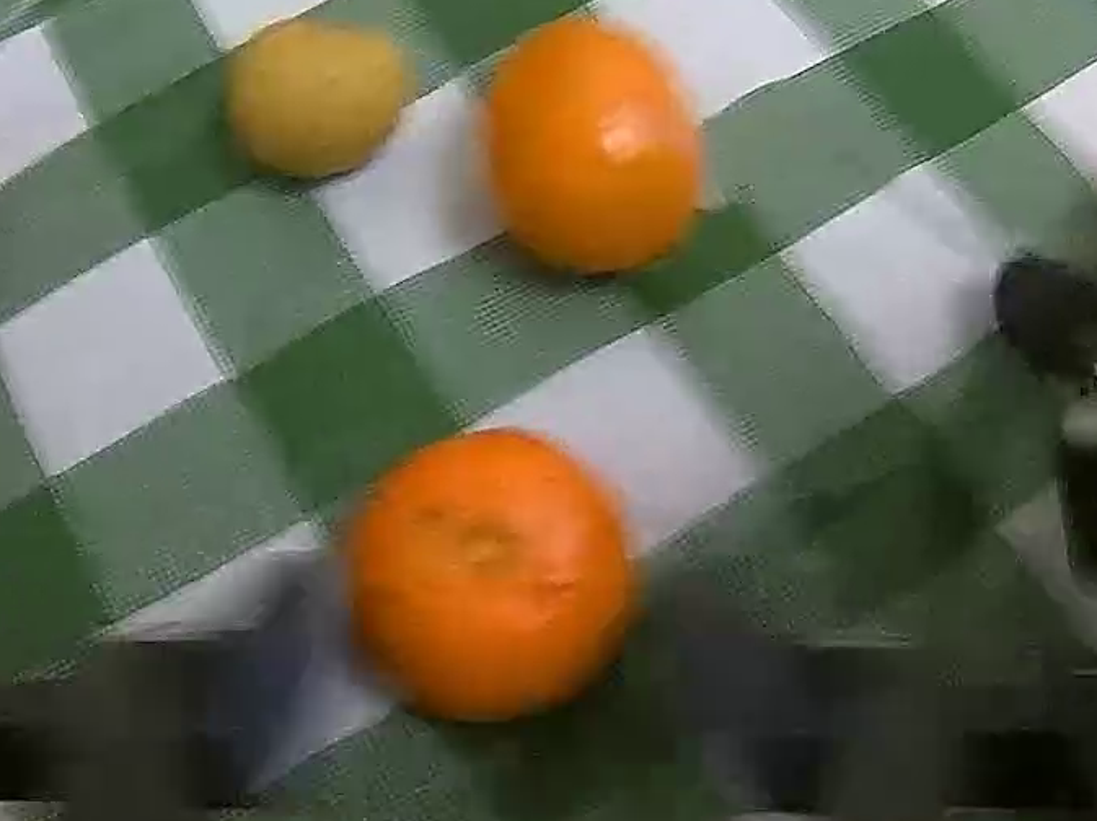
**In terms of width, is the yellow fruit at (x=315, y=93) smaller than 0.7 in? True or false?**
false

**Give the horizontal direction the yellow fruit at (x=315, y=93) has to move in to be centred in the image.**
right

